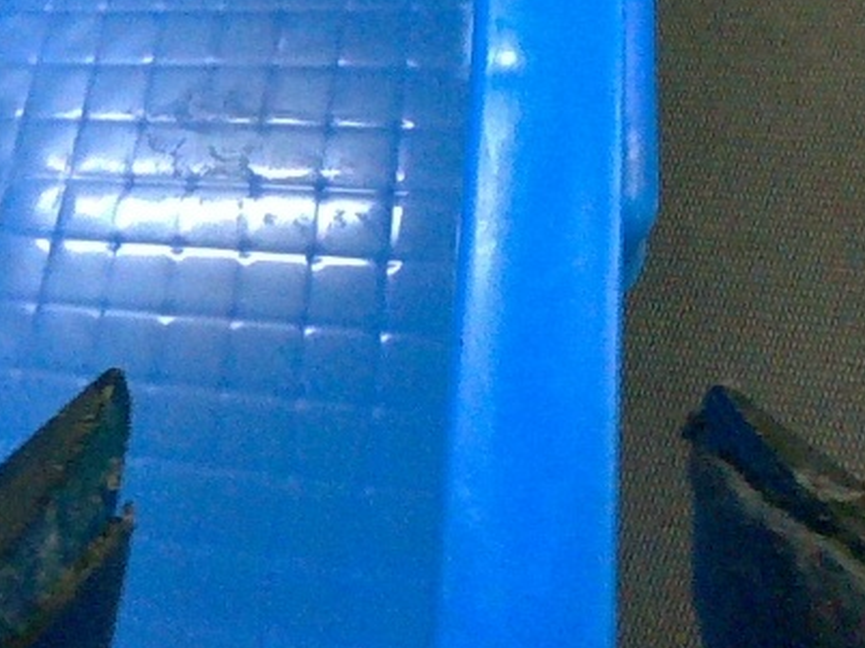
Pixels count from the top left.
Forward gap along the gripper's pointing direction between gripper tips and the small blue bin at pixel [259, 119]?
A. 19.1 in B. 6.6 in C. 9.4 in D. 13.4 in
B. 6.6 in

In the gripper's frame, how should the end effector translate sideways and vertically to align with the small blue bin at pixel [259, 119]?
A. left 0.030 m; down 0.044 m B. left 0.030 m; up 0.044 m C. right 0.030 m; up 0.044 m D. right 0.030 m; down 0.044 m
A. left 0.030 m; down 0.044 m

